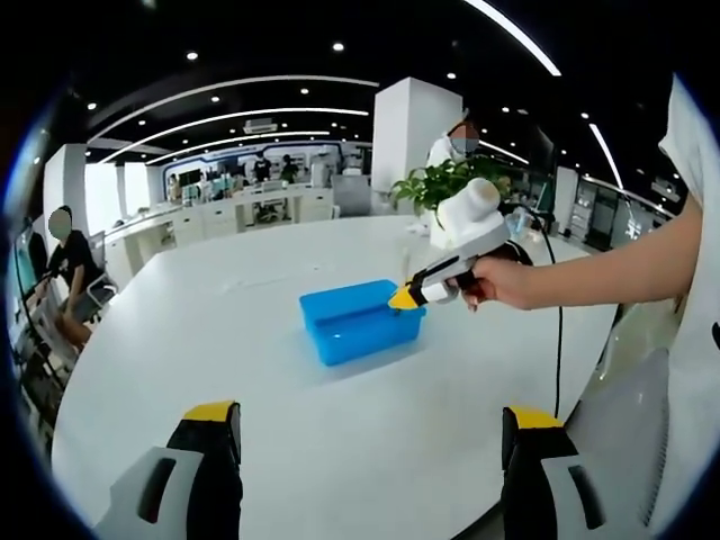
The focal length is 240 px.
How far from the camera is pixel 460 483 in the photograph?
16.9 cm

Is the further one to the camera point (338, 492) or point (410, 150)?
point (410, 150)

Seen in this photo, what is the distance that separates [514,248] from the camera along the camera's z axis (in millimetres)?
248

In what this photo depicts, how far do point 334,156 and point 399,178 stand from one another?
268.6 cm

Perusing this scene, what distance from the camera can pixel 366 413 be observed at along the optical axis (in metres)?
0.25

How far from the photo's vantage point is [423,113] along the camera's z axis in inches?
94.40

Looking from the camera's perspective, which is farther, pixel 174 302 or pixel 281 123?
pixel 281 123

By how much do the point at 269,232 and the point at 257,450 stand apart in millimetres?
912

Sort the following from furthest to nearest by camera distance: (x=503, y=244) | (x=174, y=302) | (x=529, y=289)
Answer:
(x=174, y=302) > (x=503, y=244) > (x=529, y=289)

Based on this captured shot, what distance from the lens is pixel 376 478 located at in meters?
0.18

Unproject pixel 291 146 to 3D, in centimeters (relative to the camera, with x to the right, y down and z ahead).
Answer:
(-178.8, -318.8, 430.2)

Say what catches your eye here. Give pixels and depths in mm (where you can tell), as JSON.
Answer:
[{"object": "potted plant", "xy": [444, 180], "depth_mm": 641}, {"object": "container", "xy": [360, 320]}]

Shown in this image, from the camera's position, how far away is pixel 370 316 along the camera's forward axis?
1.383ft

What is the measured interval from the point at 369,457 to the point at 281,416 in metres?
0.11

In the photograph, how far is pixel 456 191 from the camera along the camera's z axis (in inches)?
23.89

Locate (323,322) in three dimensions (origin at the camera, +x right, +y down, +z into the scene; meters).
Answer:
(-0.085, 0.053, 0.397)

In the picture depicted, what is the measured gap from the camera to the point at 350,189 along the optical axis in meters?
2.45

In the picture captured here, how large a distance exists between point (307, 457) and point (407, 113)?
10.794 feet
